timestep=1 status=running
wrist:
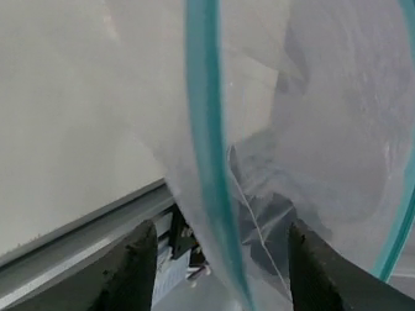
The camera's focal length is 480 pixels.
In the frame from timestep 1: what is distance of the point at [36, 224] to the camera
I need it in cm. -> 31.6 centimetres.
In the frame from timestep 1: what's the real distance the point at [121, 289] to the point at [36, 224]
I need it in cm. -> 23.7 centimetres.
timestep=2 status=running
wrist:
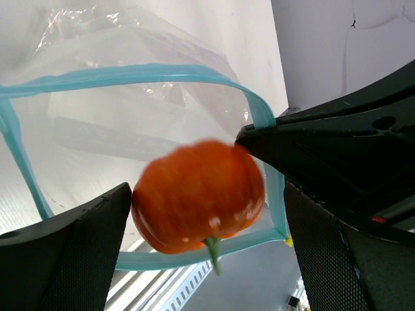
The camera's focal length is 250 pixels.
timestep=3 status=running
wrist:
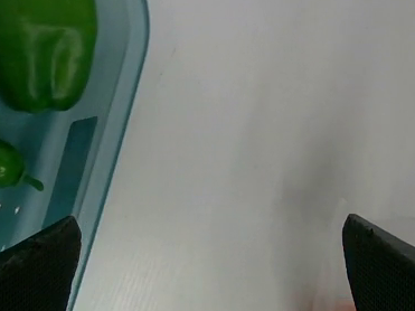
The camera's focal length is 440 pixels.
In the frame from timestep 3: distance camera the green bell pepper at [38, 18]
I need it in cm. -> 26.5 centimetres.
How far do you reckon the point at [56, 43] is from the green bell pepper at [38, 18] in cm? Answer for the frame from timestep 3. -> 1.7 centimetres.
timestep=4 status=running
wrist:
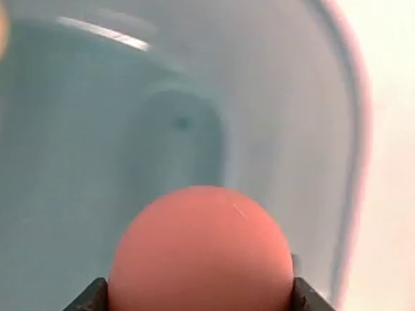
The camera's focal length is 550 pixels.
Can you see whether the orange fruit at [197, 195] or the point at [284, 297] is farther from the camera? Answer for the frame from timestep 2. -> The point at [284, 297].
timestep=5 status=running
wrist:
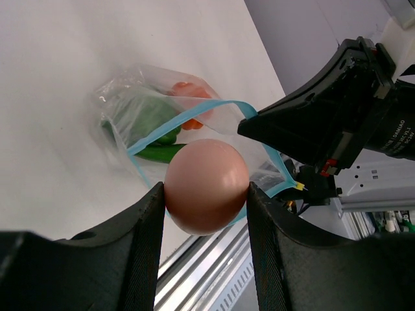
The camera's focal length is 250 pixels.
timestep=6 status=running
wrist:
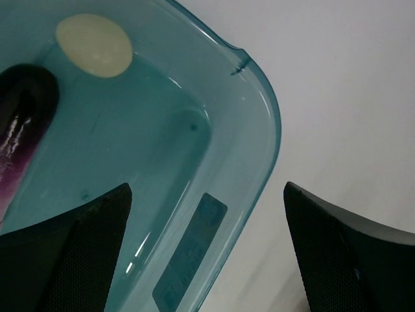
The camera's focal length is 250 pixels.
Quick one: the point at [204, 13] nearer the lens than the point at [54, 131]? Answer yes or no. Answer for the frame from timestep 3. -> No.
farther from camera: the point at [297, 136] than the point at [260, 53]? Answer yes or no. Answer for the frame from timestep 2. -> No.
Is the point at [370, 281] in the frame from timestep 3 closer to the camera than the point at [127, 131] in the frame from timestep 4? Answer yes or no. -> Yes.
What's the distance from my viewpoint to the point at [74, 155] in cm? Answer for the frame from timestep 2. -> 27.4 centimetres.
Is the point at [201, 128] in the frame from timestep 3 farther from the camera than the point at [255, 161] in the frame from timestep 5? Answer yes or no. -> No.
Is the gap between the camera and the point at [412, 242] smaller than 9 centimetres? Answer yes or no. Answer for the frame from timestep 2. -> Yes.
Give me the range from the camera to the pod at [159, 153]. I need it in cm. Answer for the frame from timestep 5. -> 36.0 centimetres.
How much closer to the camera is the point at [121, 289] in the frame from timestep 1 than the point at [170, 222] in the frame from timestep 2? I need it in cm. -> 2.6 centimetres.
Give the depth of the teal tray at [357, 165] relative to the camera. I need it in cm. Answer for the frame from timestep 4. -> 32.5 centimetres.
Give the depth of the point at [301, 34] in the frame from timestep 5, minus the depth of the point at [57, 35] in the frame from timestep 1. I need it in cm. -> 43.2 centimetres.
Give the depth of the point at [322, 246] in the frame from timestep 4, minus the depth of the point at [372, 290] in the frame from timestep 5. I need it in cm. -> 27.9 centimetres.
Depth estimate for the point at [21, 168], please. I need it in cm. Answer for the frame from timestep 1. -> 28.8 centimetres.
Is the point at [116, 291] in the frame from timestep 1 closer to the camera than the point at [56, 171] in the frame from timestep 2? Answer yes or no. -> Yes.
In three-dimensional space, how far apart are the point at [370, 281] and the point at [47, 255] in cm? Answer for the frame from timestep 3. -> 9.1 centimetres.
